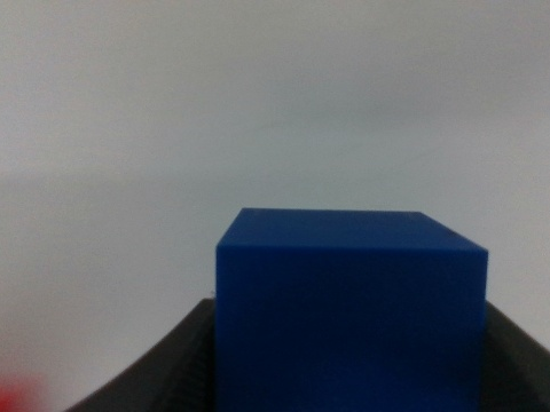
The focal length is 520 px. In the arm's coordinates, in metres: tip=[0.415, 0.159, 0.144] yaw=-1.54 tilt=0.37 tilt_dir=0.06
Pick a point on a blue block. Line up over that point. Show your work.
Blue block: pixel (351, 310)
Spot straight below the gripper: (339, 342)
Offset right in the picture ≈ 0.002 m
Offset up in the picture ≈ 0.007 m
Picture right, in the arm's axes = (cos(yaw), sin(yaw)) = (cos(-1.54), sin(-1.54)) = (0.031, -1.000)
Picture up, in the arm's axes = (-sin(yaw), cos(yaw)) = (1.000, 0.031)
Move = offset right × picture right + offset up × picture up = 0.002 × (0.031, -1.000) + 0.007 × (1.000, 0.031) = (0.007, -0.002) m
Goal = tip + move = (0.415, 0.159) + (0.007, -0.002) = (0.422, 0.157) m
Distance to move = √(0.007² + (-0.002)²) = 0.007 m
Lined up before moving (within 0.02 m)? 0.007 < 0.02, so yes
